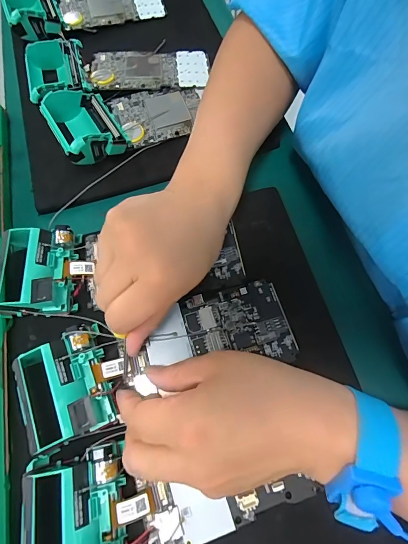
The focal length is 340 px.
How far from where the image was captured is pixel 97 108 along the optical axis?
1.042 ft

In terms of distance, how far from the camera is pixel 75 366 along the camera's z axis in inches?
9.59

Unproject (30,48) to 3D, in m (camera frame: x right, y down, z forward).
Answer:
(-0.187, -0.241, 0.327)

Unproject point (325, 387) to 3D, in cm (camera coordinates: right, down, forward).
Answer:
(7.1, 6.5, 21.9)

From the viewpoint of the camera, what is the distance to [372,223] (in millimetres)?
227

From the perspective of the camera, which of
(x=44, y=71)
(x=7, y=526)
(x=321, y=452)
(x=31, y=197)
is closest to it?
(x=321, y=452)

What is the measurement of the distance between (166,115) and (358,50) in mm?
186

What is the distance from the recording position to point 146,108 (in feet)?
1.097

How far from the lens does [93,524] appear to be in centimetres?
21.6

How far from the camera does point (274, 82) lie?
0.894ft

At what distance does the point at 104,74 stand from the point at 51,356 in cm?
28.8

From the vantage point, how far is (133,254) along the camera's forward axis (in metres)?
0.210

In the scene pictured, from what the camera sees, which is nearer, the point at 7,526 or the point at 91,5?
the point at 7,526

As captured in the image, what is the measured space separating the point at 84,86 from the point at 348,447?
36.7 cm

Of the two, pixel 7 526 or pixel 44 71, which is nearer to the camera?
pixel 7 526

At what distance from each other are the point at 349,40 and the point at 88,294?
265 millimetres

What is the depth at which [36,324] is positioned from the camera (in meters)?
0.276

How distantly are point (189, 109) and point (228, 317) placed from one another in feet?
0.716

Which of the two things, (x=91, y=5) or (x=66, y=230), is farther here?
(x=91, y=5)

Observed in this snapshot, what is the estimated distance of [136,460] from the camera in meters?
0.210

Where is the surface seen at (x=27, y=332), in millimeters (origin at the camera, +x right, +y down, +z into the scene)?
(-142, 45, 273)

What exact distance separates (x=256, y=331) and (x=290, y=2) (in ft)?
0.856

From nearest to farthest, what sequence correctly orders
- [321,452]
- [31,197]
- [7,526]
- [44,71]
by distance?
1. [321,452]
2. [7,526]
3. [31,197]
4. [44,71]
